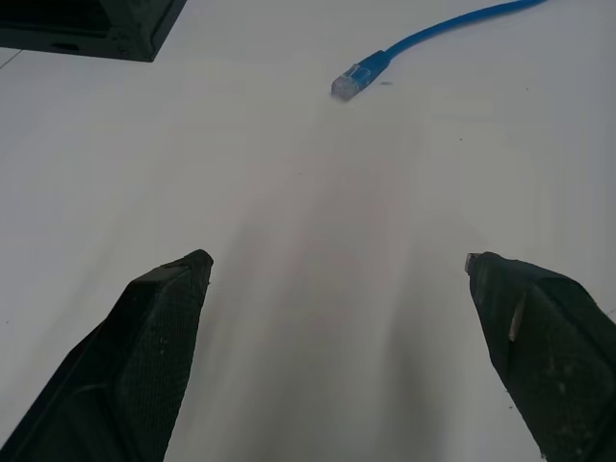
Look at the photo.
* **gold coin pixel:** Not in the image.
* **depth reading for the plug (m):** 0.21
